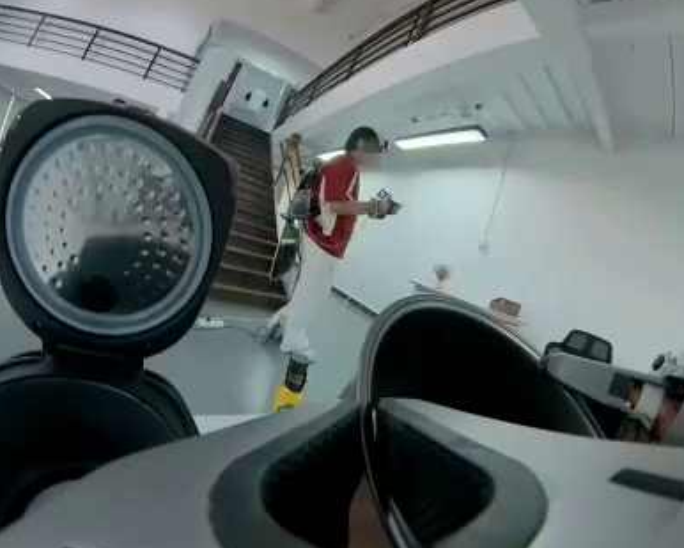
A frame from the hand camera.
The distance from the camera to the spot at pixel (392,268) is 334.9 cm.
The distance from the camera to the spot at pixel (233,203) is 26.5 cm.
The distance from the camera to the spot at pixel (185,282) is 28.0 cm.
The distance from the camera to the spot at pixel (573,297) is 167.3 cm.
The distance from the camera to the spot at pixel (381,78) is 221.0 cm.
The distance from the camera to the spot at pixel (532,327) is 188.9 cm.
